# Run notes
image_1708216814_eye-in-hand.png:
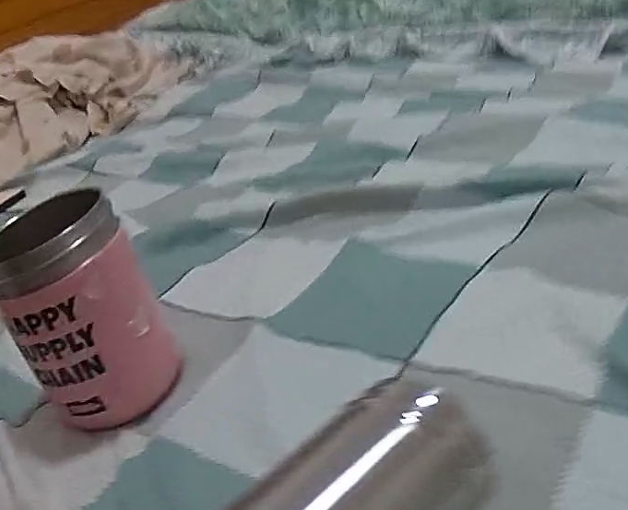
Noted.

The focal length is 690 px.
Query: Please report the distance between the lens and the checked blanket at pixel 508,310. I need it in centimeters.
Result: about 37.1 centimetres
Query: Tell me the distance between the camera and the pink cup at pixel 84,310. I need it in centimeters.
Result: about 32.6 centimetres
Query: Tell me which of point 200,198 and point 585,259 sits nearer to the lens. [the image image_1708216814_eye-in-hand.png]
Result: point 585,259
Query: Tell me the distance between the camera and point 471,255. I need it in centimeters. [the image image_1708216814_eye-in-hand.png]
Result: about 43.6 centimetres
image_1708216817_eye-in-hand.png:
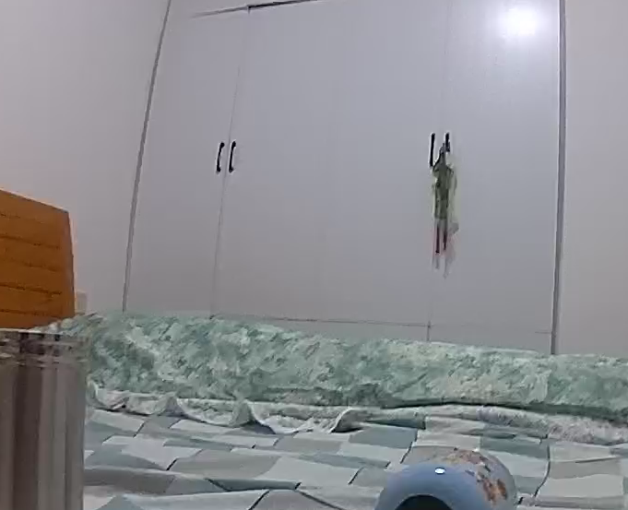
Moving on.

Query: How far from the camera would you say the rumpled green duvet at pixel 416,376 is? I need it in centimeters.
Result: about 120.5 centimetres
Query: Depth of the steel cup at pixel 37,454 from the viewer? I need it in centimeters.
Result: about 36.5 centimetres
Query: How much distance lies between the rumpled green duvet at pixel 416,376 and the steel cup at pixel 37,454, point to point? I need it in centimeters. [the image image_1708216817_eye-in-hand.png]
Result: about 91.7 centimetres
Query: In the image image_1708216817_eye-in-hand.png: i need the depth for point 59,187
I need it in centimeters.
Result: about 249.8 centimetres
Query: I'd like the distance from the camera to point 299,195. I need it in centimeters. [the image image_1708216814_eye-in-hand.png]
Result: about 55.4 centimetres
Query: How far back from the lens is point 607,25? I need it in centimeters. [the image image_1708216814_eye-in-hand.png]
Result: about 88.6 centimetres
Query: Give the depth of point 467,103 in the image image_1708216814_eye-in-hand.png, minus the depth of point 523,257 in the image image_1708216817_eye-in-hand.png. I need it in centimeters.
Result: -158.6 centimetres
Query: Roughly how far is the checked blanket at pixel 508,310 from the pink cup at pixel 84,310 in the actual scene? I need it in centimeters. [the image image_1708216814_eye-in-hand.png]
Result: about 22.6 centimetres
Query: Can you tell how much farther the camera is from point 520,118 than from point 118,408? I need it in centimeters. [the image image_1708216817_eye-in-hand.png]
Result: about 122.9 centimetres
